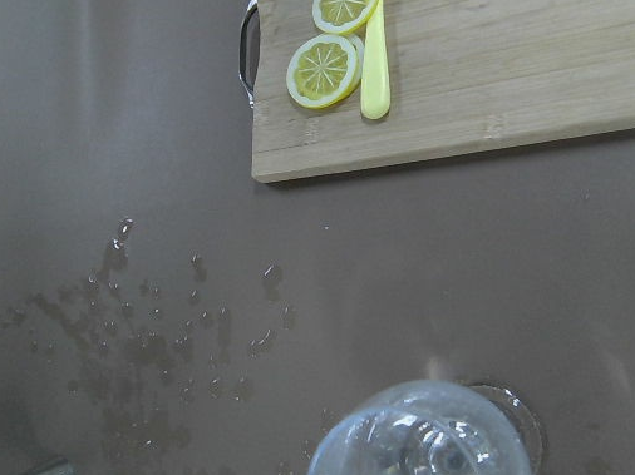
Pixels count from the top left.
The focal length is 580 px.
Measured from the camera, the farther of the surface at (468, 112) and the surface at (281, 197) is the surface at (281, 197).
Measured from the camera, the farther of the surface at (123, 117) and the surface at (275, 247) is the surface at (123, 117).
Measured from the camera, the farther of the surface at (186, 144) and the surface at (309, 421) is the surface at (186, 144).
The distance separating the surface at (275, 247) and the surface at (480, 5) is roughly 9.1 inches.
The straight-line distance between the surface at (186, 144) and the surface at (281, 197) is 4.5 inches.
